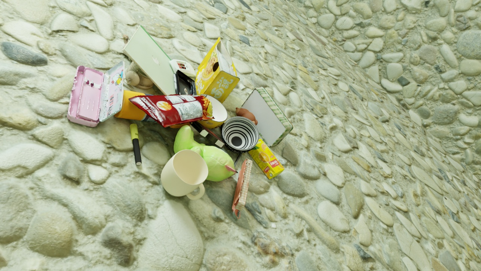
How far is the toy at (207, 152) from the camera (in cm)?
94.5
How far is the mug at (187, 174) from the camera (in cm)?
85.2
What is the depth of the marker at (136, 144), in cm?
89.0
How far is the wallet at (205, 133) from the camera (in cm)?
102.8
